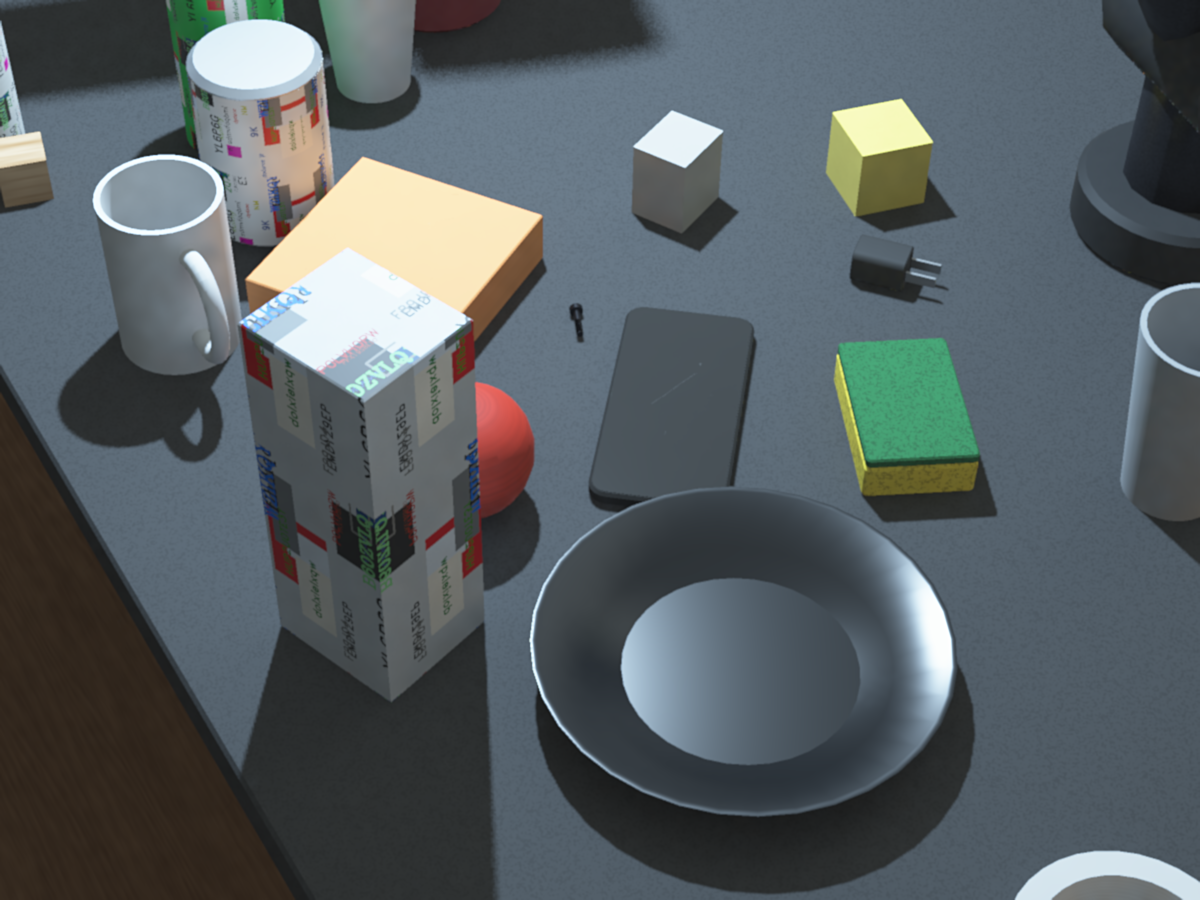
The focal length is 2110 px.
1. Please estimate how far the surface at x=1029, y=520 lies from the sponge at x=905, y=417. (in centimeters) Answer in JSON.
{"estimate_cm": 8.1}
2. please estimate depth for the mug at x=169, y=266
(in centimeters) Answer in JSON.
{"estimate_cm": 108.0}
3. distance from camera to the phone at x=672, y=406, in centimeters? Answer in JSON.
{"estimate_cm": 110.8}
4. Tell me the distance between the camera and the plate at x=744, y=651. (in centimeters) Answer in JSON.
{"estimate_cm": 99.7}
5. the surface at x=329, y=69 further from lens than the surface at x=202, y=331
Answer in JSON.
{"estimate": true}
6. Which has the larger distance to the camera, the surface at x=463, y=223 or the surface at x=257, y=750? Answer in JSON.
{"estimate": "surface at x=463, y=223"}
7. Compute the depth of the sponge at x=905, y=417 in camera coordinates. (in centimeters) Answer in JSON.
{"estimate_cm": 107.8}
